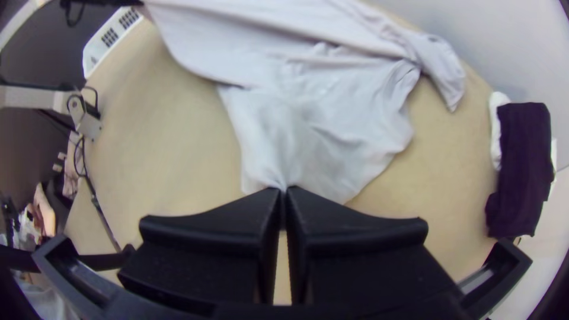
Estimate depth: the spot at (244, 61). Give it in meters. Number only. -> 0.317
Distance from camera: which is greater, the spot at (390, 214) or the spot at (210, 20)? -> spot at (210, 20)
What's the depth to the spot at (412, 227) in meters? Number only. -> 0.037
Of the spot at (361, 242) and the spot at (229, 60), is the latter farther from the camera? Write 1 for yes and 0 for no. -> 1
At what distance from the camera does the spot at (383, 191) appear in meters? Number only. -> 0.242
How far is it from the spot at (229, 60) over to the spot at (383, 191) in meters? Number only. -> 0.312
